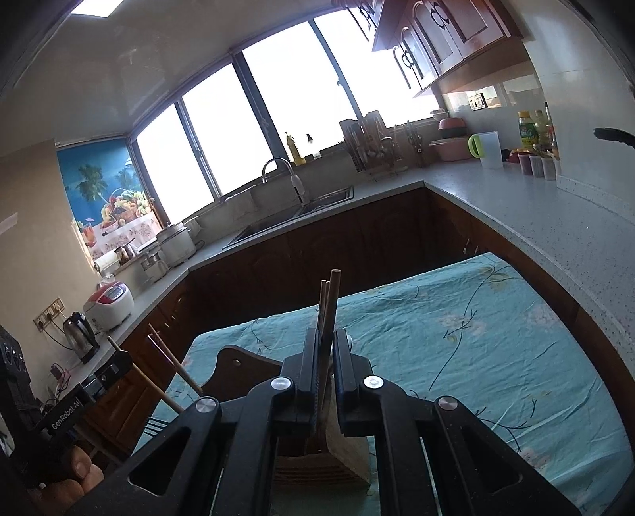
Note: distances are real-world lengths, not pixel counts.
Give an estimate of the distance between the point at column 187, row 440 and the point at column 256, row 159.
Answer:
1.99 m.
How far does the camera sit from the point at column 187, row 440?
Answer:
0.05 m.
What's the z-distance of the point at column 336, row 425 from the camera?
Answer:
0.16 m.
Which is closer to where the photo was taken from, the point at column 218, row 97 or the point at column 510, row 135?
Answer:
The point at column 510, row 135.
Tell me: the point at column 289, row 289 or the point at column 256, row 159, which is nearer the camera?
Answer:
The point at column 289, row 289.
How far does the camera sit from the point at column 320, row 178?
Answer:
1.56 m.
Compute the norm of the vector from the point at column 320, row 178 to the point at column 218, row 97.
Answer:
1.18 m.
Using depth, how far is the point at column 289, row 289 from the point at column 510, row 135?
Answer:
1.46 m.
